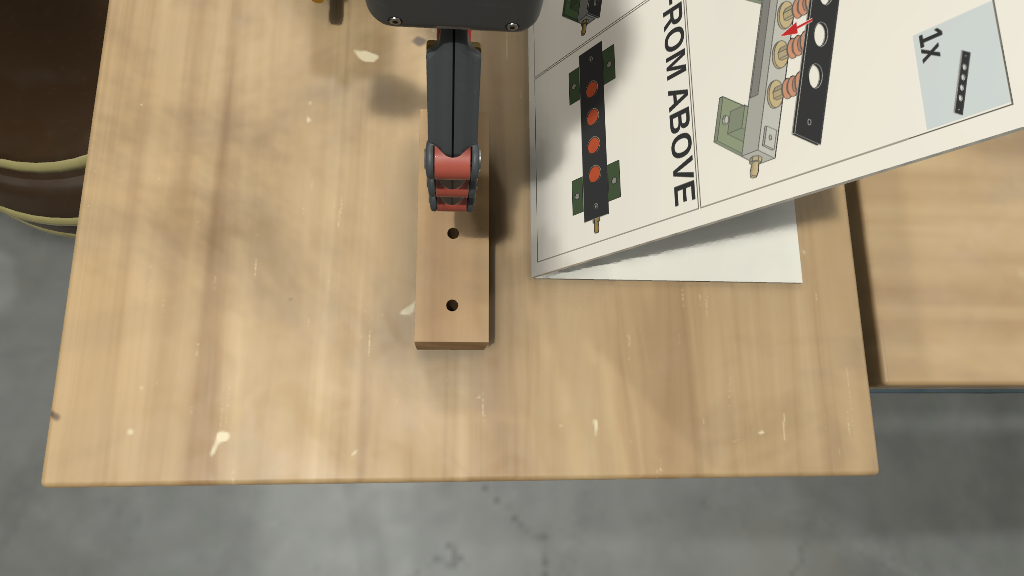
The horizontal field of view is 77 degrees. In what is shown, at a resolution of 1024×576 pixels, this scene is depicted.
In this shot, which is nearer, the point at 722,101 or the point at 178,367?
the point at 722,101

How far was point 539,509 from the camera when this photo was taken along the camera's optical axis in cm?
123.5

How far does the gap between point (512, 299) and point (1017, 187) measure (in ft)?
1.31

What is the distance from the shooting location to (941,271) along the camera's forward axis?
0.47 m

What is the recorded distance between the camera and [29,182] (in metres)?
1.07

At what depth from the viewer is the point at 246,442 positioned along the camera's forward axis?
15.63 inches

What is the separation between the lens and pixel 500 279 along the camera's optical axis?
0.44 m

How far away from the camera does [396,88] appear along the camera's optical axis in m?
0.46

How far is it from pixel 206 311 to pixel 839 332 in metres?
0.43

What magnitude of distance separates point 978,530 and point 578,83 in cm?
142.2

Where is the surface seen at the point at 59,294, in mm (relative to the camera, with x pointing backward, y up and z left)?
(-1224, -12, 855)

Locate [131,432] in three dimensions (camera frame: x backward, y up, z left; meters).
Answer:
(-0.391, -0.087, 0.230)

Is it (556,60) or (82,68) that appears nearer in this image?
(556,60)

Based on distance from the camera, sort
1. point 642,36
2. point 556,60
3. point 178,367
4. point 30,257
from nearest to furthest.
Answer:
1. point 642,36
2. point 178,367
3. point 556,60
4. point 30,257

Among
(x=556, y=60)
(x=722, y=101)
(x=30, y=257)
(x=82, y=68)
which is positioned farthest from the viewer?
(x=30, y=257)

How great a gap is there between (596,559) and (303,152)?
1.04 m

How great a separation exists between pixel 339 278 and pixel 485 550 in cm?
93.0

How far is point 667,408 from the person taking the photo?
0.43 metres

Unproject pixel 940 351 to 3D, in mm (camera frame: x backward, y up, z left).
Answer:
(-459, -45, -304)

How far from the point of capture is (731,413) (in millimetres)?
433

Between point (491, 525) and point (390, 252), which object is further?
point (491, 525)

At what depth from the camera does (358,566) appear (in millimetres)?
1180

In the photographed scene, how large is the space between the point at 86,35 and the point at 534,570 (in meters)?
1.16
